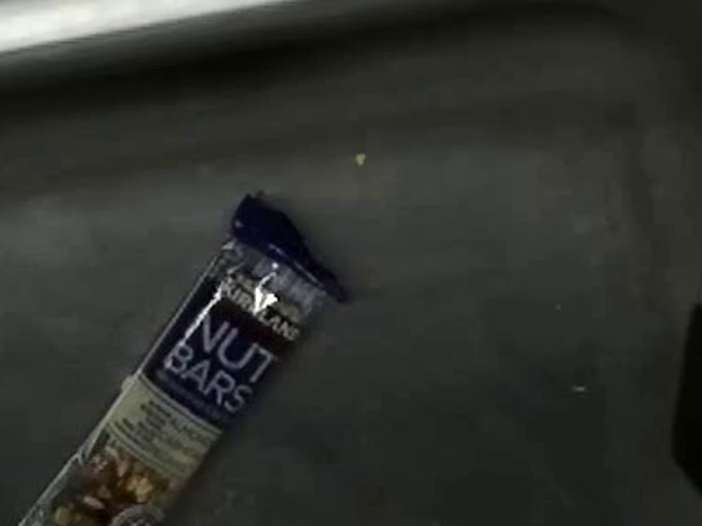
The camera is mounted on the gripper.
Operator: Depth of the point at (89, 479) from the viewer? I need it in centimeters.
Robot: 45.4 centimeters
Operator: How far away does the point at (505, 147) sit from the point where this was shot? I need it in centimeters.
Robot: 44.8 centimeters
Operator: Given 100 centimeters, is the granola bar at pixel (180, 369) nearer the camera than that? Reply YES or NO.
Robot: YES
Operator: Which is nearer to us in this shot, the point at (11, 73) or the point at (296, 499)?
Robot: the point at (11, 73)
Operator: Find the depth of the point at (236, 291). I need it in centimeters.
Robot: 43.8 centimeters
